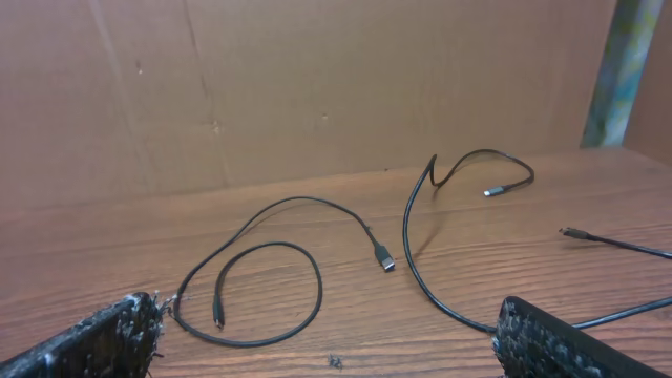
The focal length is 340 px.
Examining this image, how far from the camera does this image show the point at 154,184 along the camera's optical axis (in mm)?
634

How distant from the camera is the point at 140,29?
20.79 inches

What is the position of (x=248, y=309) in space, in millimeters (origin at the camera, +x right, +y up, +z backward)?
(-87, -126, -350)

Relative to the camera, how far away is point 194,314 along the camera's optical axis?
1.156 ft

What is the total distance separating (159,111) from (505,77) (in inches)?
23.30

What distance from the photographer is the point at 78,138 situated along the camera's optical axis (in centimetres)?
59.5

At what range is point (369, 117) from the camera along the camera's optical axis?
594 millimetres

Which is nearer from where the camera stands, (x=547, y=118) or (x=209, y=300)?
(x=209, y=300)

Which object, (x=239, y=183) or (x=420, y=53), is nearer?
(x=420, y=53)

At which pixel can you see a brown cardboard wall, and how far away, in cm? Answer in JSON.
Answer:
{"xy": [314, 85], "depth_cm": 57.0}

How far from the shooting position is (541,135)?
617mm

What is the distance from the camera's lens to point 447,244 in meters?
0.41

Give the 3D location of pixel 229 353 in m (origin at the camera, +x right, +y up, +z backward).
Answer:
(-0.093, -0.149, -0.305)

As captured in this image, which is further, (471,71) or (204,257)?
(471,71)

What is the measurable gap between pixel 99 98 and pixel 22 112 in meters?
0.14

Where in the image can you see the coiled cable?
[319,292]

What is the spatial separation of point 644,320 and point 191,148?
637 millimetres

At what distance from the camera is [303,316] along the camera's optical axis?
0.33 meters

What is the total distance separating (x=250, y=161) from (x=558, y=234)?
48.4cm

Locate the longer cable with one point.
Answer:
(414, 272)
